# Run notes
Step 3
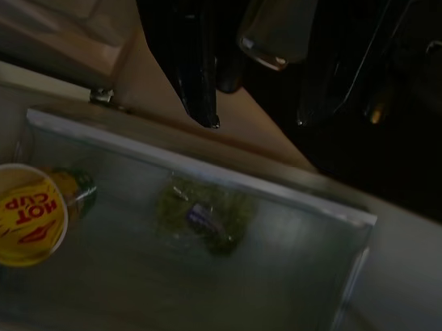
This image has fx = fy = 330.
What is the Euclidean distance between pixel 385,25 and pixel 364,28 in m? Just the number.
0.004
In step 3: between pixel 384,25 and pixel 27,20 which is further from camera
pixel 27,20
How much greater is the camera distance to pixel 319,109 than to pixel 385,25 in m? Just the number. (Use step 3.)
0.033
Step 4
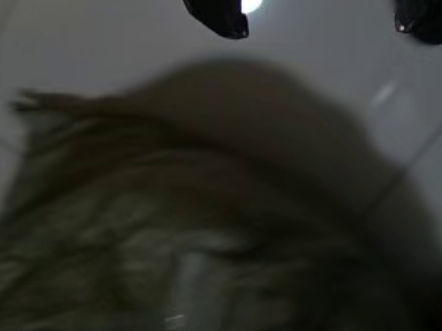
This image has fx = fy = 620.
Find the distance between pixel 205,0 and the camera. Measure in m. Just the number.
0.092
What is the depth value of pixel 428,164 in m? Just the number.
0.761
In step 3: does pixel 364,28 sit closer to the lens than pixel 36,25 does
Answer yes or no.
yes
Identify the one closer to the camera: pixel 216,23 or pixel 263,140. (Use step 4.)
pixel 216,23
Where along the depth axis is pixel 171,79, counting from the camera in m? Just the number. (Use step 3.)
0.083
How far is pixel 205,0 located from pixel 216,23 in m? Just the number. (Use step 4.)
0.008
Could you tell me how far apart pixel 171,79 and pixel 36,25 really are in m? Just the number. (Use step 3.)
0.342
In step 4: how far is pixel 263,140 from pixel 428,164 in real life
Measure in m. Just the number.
0.210
